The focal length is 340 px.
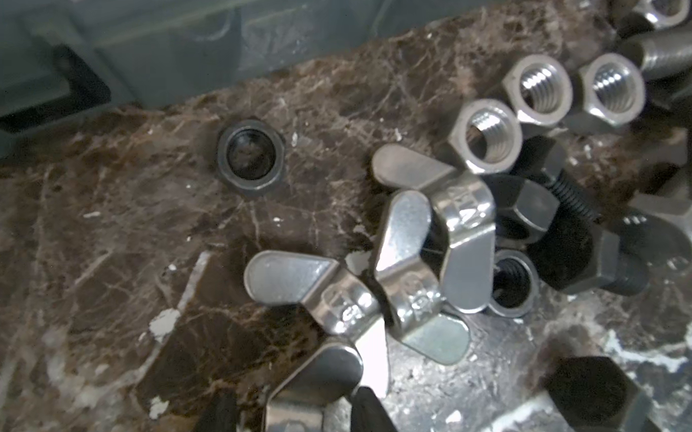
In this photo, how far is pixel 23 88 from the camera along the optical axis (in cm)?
6.1

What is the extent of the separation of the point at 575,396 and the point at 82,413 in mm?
153

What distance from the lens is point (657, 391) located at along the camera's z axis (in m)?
0.144

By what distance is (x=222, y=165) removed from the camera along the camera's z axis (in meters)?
0.095

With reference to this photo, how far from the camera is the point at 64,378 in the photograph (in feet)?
0.291

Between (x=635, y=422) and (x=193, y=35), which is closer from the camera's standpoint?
(x=193, y=35)

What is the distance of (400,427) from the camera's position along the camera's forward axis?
11.6cm

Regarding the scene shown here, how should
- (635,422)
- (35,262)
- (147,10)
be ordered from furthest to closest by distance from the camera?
(635,422)
(35,262)
(147,10)

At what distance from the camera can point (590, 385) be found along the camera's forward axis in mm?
122

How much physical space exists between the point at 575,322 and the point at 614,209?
43 mm

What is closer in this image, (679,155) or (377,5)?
(377,5)

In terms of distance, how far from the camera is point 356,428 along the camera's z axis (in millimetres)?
89

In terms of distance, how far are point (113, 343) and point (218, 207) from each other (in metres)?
0.049

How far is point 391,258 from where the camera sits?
4.12 inches

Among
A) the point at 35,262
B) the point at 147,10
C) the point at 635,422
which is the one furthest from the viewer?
the point at 635,422

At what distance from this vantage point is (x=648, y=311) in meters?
0.146

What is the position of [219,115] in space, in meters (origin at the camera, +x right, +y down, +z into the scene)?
(-0.042, -0.031, 0.108)

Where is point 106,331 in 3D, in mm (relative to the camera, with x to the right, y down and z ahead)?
(-72, 33, 93)

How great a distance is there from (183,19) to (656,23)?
0.553 feet

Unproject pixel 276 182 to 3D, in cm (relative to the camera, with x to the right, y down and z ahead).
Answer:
(-2.2, -1.0, 10.2)

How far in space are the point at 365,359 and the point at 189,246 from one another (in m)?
0.063

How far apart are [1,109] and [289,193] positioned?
0.075 metres

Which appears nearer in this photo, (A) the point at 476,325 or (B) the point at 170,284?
(B) the point at 170,284
